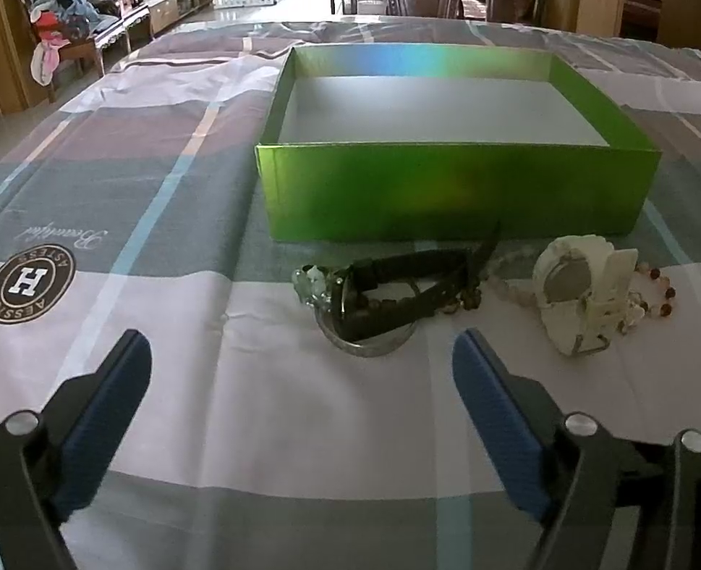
Estimate the distance from the camera to the empty green box at (452, 190). Use centimetres.
Answer: Maybe 26.5 cm.
Could you estimate how far the surface at (650, 32) is from the camera in centimetres?
Answer: About 297.4 cm.
Find the depth of the surface at (460, 434). Use centimetres.
Answer: Somewhere near 20.2 cm.
What's the depth to the surface at (653, 152) in centimetres?
Answer: 24.4 cm, roughly.
Of the surface at (565, 93) and the surface at (212, 263), is the latter farther from the camera?
Answer: no
Quick one: depth of the surface at (529, 282) in centimetres?
Answer: Depth: 26.9 cm.
